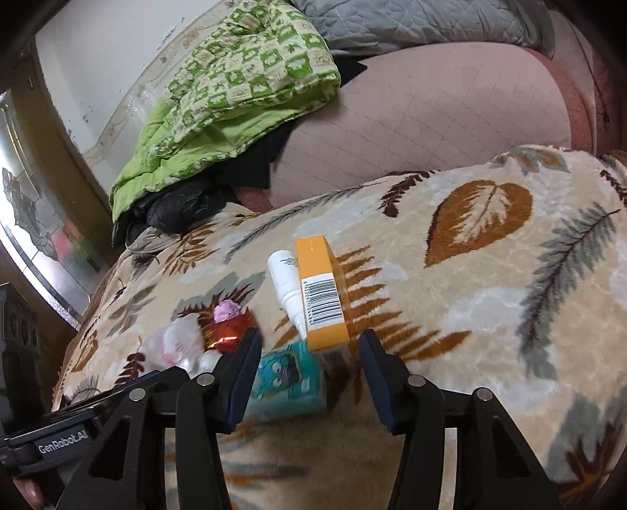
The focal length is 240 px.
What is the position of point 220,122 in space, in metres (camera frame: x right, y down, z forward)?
(-0.161, -0.268, 0.353)

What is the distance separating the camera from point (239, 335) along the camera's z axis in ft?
0.644

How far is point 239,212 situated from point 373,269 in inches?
13.95

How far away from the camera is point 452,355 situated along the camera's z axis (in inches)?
5.16

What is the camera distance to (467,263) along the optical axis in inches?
6.74

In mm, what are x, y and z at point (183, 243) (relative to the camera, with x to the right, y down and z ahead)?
(-268, -58, 463)

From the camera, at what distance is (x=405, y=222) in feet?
0.785

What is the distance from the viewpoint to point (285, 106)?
1.058ft

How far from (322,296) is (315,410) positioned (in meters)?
0.075

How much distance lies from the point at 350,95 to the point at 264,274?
1.010 ft

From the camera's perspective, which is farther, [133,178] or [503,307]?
[133,178]

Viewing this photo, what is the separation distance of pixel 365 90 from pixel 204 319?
1.322 ft

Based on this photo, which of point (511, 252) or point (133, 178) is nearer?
point (511, 252)

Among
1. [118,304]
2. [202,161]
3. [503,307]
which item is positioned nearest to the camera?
[503,307]

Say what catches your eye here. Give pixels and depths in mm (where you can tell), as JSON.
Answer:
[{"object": "orange box", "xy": [321, 297], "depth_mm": 153}, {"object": "teal packet", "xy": [290, 376], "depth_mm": 150}, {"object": "red foil wrapper", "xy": [229, 334], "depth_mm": 196}, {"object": "glass door", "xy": [35, 219]}]

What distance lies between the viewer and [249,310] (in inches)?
9.67

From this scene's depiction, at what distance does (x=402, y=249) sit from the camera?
215 mm

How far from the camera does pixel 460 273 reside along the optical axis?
0.169m
